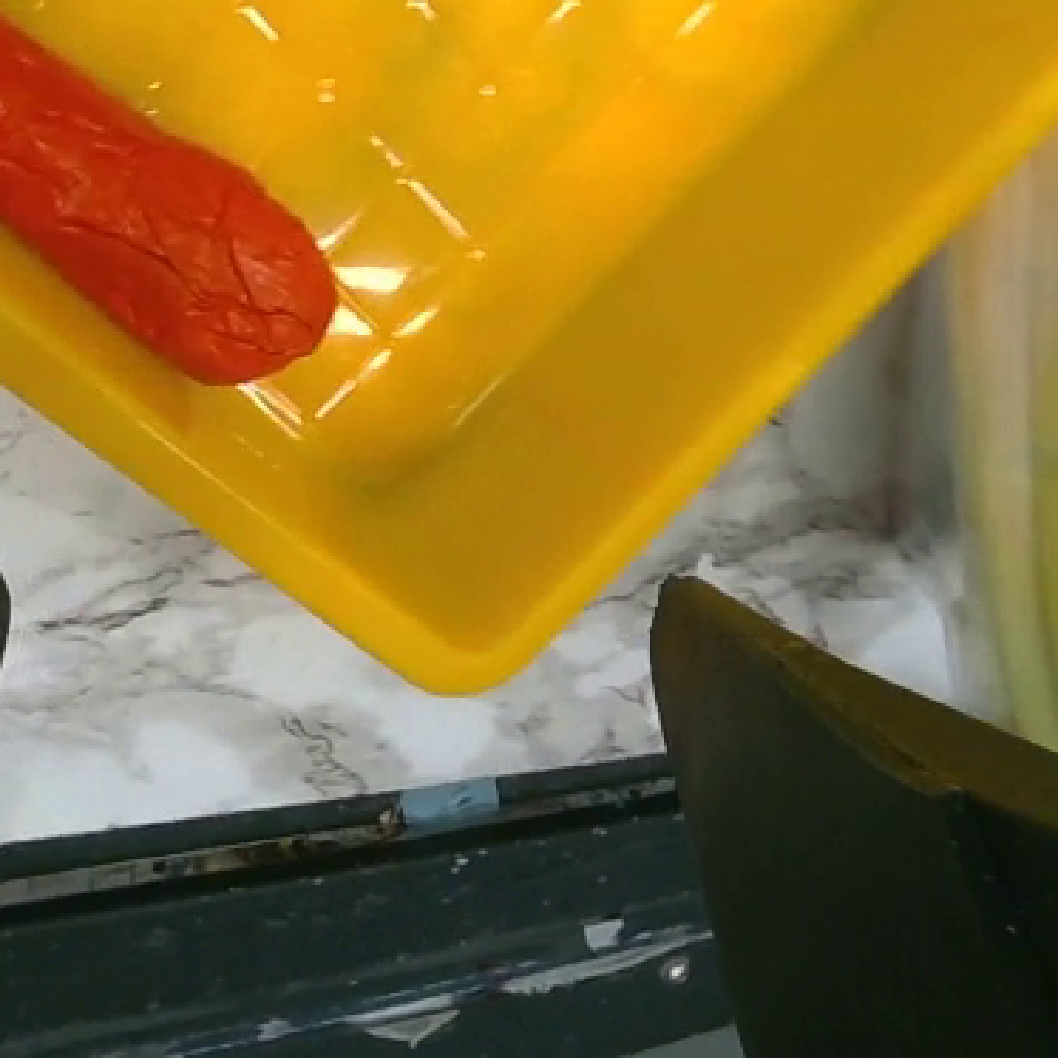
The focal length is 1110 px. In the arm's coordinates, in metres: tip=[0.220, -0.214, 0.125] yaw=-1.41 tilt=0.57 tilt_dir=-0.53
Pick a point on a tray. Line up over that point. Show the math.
Tray: pixel (625, 66)
Spot straight below the gripper: (214, 450)
Error right in the image ≈ 0.114 m
Error up in the image ≈ 0.053 m
Image right, in the arm's axes = (cos(yaw), sin(yaw)) = (cos(-1.41), sin(-1.41)) = (0.160, -0.987)
Image up, in the arm's axes = (-sin(yaw), cos(yaw)) = (0.987, 0.160)
Move = error right × image right + error up × image up = 0.114 × (0.160, -0.987) + 0.053 × (0.987, 0.160) = (0.071, -0.104) m
Target = tip + move = (0.220, -0.214) + (0.071, -0.104) = (0.291, -0.318) m
Length of the move = √(0.071² + (-0.104)²) = 0.126 m
Already lined up (within 0.02 m)? 0.126 ≥ 0.02, so no
